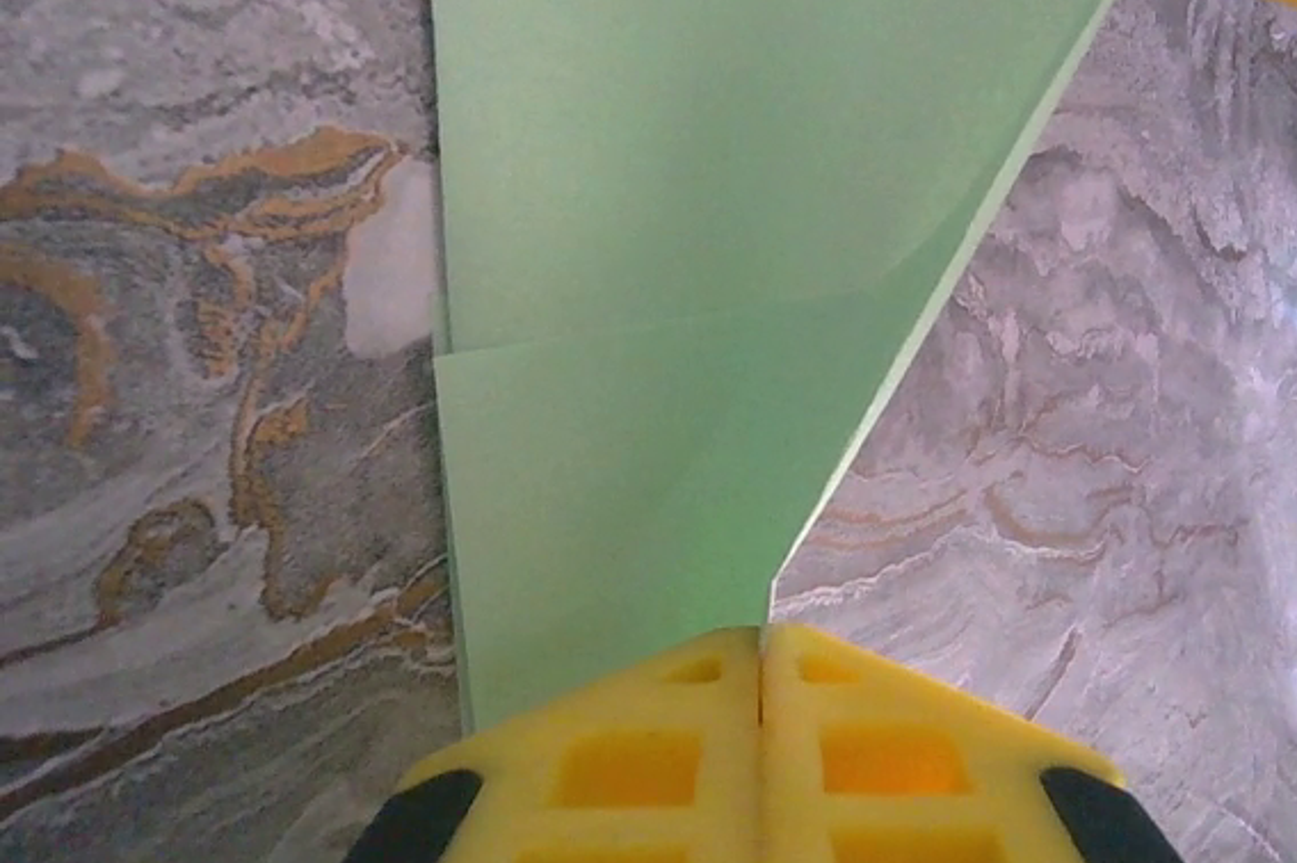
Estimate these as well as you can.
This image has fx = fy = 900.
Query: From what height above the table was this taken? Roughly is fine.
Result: The lens's height over the table is 3 in.
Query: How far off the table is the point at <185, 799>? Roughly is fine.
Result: Measured up from the table, the point at <185, 799> is at 0 in.
